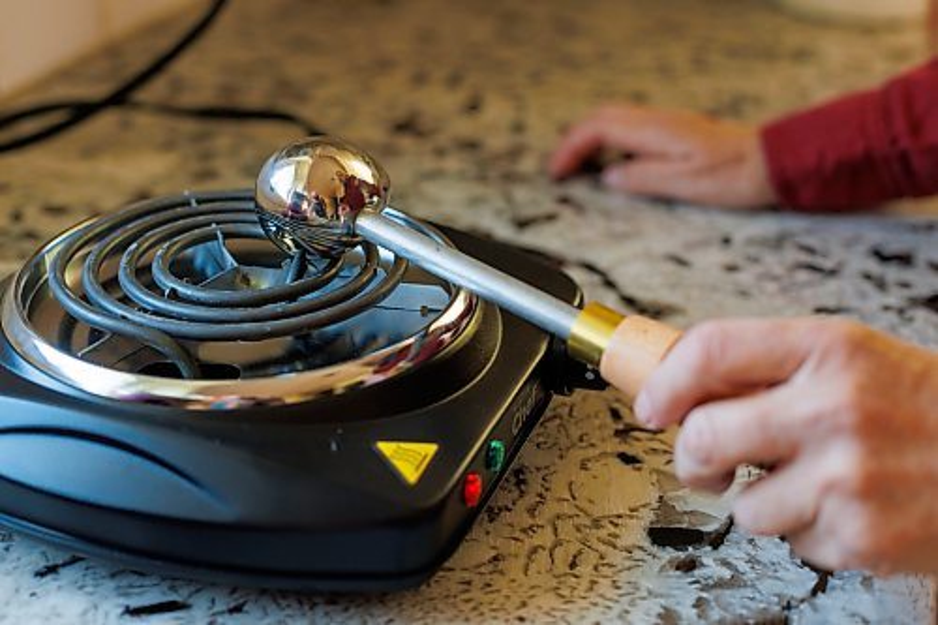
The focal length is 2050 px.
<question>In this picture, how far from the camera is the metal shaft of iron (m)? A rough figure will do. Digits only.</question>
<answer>0.79</answer>
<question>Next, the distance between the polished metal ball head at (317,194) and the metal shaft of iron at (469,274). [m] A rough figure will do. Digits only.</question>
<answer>0.08</answer>
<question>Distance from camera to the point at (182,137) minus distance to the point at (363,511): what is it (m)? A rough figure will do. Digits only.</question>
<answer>0.51</answer>
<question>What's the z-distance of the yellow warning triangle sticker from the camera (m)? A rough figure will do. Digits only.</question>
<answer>0.75</answer>
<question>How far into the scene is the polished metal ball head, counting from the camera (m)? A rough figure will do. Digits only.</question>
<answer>0.83</answer>
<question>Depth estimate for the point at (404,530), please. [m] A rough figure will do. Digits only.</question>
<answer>0.74</answer>
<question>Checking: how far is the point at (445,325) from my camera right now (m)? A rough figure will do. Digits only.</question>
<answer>0.82</answer>
